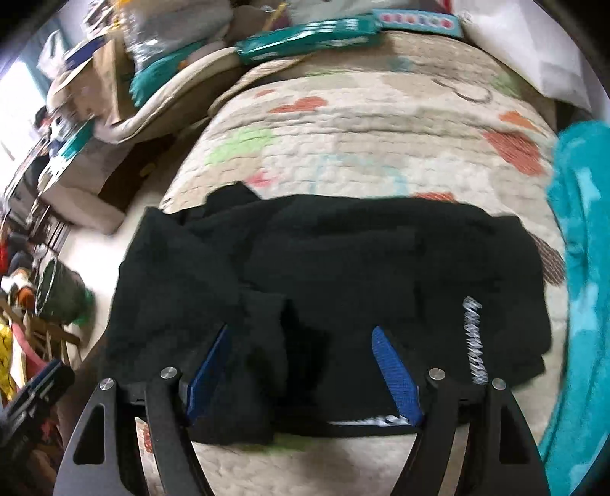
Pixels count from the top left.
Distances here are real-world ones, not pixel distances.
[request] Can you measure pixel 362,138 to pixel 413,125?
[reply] 69 millimeters.
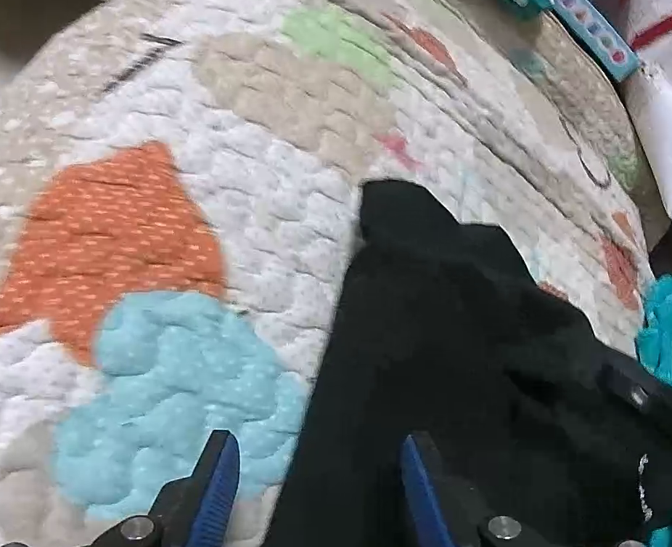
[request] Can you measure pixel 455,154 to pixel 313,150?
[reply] 143 millimeters.
